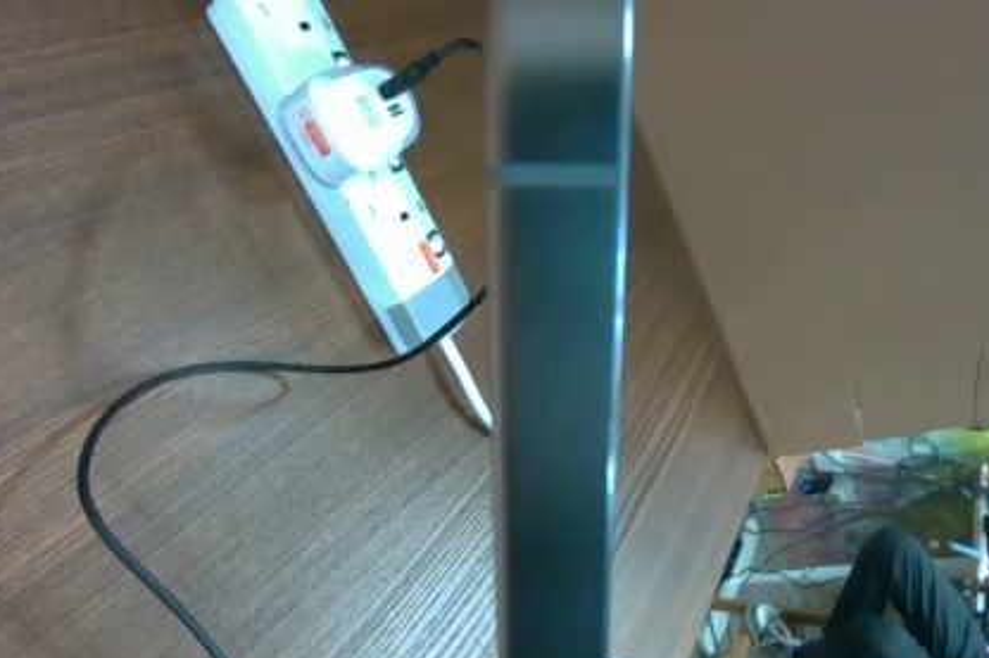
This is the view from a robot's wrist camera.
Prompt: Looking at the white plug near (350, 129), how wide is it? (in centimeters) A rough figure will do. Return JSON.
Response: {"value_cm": 5}

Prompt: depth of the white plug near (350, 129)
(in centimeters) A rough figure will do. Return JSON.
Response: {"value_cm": 38}

